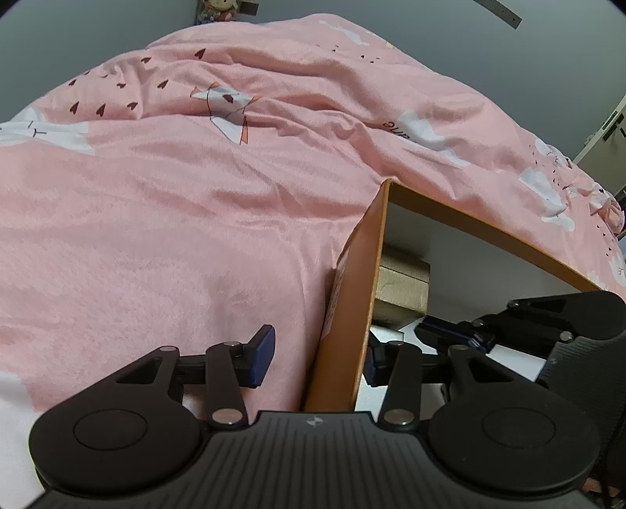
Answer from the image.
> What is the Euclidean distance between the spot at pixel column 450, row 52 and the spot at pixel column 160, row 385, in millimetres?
1923 mm
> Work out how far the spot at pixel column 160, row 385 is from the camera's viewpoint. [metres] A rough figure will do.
0.07 m
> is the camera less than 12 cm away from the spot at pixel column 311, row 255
no
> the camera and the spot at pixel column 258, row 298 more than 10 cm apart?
yes
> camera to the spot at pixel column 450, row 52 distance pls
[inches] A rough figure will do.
49 in
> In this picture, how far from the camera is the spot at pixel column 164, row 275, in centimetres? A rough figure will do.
13 cm
